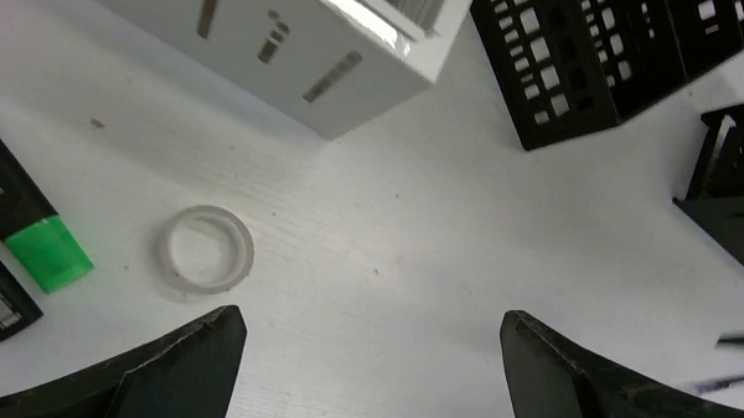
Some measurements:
1. If we only count the gripper's forward direction, how far is the green cap at 47,251 from the fingertips? Tell me briefly.
7.7 cm more.
2. Sideways adjustment for the green cap at 47,251? Tell me briefly.
Approximately 16.7 cm left.
